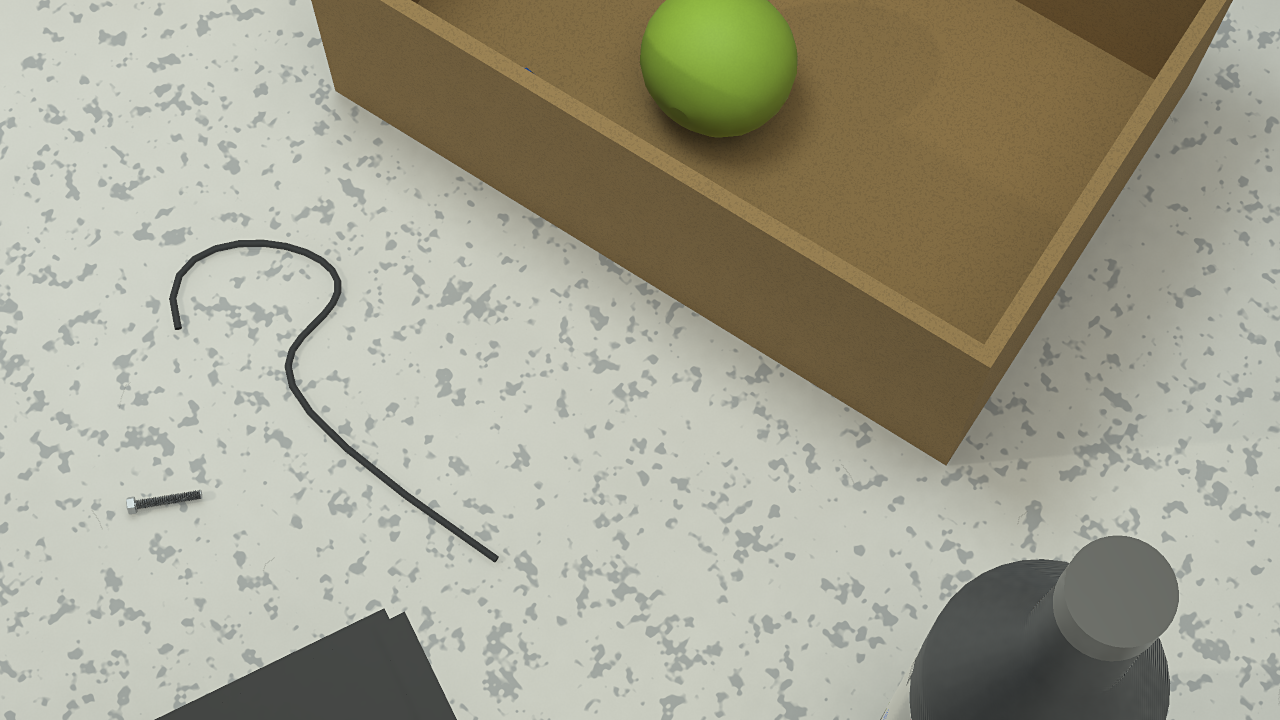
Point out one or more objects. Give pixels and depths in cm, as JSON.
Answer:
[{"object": "bottle", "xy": [1050, 641], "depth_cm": 63.8}]

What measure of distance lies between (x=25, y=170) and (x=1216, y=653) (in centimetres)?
52.2

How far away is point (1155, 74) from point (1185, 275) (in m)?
0.088

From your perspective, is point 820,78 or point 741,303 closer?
point 741,303

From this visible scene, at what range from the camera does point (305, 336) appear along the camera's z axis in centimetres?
94.9

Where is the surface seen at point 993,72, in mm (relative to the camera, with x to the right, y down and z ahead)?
(149, -122, 989)

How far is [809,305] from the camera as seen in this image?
34.39 inches

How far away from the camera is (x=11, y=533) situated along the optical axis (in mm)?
923

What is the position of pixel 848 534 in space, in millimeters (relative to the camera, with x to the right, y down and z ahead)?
(82, 69, 925)

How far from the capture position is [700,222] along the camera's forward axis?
2.846 ft

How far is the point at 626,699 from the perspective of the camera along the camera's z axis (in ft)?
2.963

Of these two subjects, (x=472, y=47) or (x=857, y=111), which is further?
(x=857, y=111)

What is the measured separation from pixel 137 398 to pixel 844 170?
304mm

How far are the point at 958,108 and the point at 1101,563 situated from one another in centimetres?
40.4

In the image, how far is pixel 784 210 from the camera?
3.174 ft

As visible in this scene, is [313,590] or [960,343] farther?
[313,590]

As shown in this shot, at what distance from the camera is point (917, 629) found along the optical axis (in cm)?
91.3

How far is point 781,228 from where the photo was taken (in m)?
0.838
